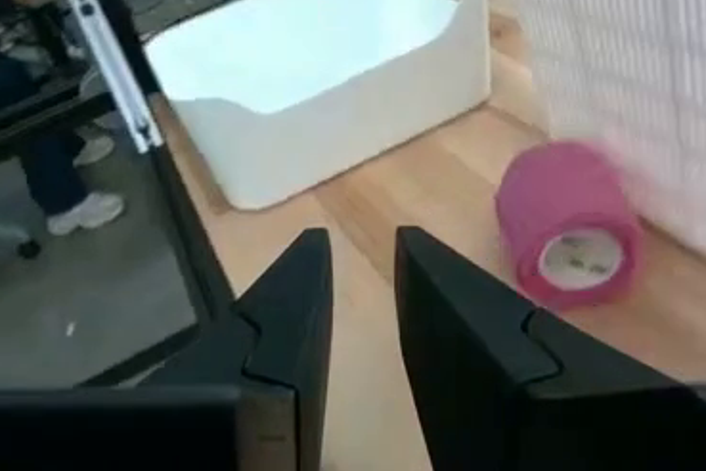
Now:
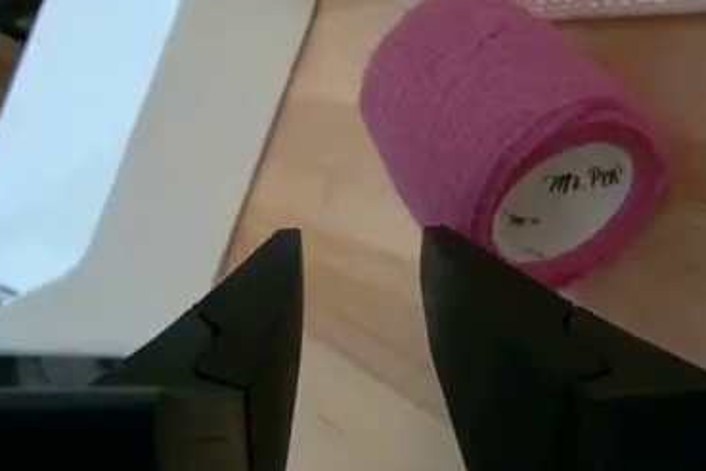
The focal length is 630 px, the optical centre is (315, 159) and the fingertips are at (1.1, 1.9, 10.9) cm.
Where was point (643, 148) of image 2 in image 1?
[629, 250]
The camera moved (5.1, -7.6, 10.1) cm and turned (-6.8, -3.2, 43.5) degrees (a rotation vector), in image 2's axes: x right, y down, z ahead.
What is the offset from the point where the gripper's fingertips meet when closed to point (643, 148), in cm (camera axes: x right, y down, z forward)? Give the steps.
In image 1: (629, 250)
Lens distortion: small
With the camera's turn undone = (629, 250) rotated by (6.8, 3.2, -43.5) degrees = (623, -80)
Shift in y = -80 - 148 = -228 px
Pixels from centre = -80 - 159 = -239 px
Depth = (focal length * move down - pixels from centre * move ahead) / shift = (630 * (-7.6) - (-239) * 10.1) / (-228) = (-4788 - (-2413.9)) / (-228) = -2374.1 / (-228) = 10.4 cm
Right of the camera = (x - centre x) * depth / focal length = (643 - 315) * 10.4 / 630 = 5.4 cm
Down from the camera = (y - centre y) * depth / focal length = (148 - 159) * 10.4 / 630 = -0.2 cm
From the fingertips = (right, down, depth) - fingertips = (5.4, -0.2, 10.4) - (1.1, 1.9, 10.9) = (4.3, -2.1, -0.5) cm
Between the fingers? no
